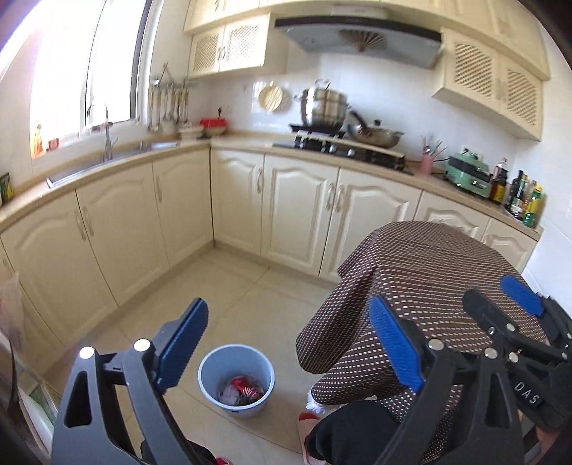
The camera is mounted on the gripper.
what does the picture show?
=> it shows a kitchen with cream cabinets, a stove with a pot on it, a table under a dark patterned cloth, and black and blue robotic grippers in the foreground.
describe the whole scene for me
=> this is a kitchen with cream cabinets along two walls, a sink by the window and a stove under a range hood. a light blue tub sits on the beige tiled floor, and a table on the right is covered with a dark patterned cloth. black and blue grippers reach in from the bottom and right side.
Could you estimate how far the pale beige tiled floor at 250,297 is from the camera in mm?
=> Approximately 1235 mm
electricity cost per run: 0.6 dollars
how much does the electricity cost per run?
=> it costs 0.6 dollars per run.
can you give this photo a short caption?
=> a bright kitchen with cream cabinets, seen past black and blue robot grippers.
